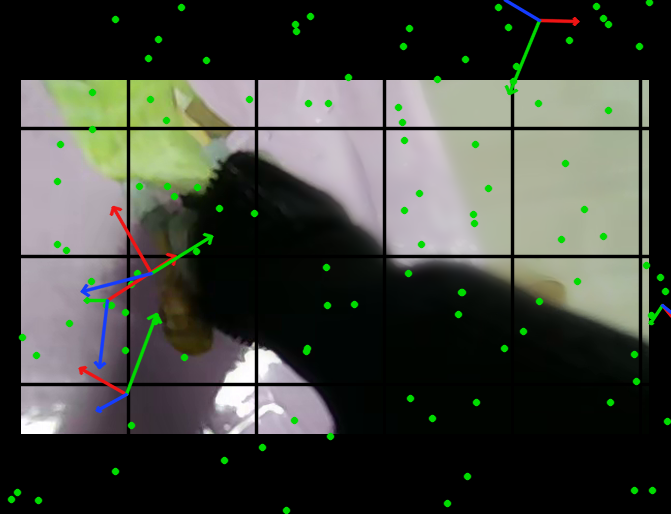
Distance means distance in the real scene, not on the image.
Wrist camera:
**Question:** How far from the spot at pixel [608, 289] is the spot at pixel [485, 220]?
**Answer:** ~118 mm

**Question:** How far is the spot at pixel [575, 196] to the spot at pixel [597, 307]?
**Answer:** ~111 mm

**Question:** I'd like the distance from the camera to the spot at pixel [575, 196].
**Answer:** ~580 mm

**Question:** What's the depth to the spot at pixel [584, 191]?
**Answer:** ~580 mm

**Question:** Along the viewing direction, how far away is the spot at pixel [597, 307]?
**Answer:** ~522 mm

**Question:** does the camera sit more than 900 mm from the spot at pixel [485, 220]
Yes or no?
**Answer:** no

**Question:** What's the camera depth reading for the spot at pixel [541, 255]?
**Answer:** ~555 mm

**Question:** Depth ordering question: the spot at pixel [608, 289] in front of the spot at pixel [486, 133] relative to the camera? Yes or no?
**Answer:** yes

